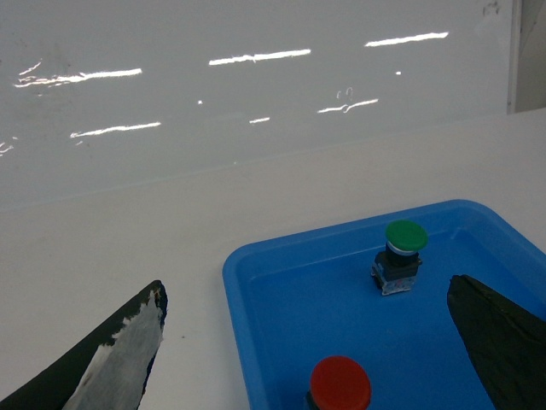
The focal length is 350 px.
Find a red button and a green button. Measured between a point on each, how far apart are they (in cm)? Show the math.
Red button: pixel (339, 382), depth ≈ 21.3 cm
Green button: pixel (406, 235), depth ≈ 31.1 cm
Offset across the image ≈ 11.4 cm
Depth offset = 31.1 − 21.3 = 9.8 cm
Total distance = √(offset across the image² + depth offset²) = √(11.4² + 9.8²) = 15.0 cm
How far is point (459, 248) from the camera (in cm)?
40.4
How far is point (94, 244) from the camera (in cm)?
41.9
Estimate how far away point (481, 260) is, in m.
0.39
